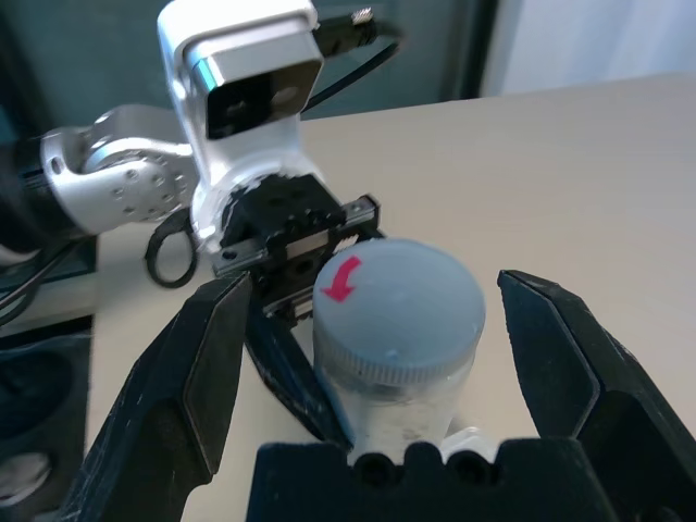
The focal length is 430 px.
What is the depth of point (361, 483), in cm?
5.8
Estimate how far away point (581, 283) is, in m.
0.458
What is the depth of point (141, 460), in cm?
7.3
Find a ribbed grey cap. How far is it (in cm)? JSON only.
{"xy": [399, 309], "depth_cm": 13.7}
